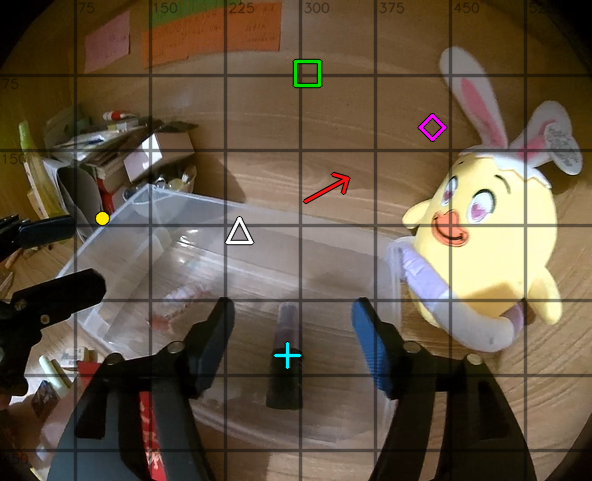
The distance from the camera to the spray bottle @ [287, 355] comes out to 0.151 m.
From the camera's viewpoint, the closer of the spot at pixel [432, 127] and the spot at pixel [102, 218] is the spot at pixel [432, 127].
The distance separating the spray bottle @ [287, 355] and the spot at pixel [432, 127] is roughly 0.266 m.
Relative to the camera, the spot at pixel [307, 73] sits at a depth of 0.192 m.
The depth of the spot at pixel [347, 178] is 0.267 m.
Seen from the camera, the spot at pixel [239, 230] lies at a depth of 0.214 m.
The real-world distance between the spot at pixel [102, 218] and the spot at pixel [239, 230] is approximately 0.234 m.
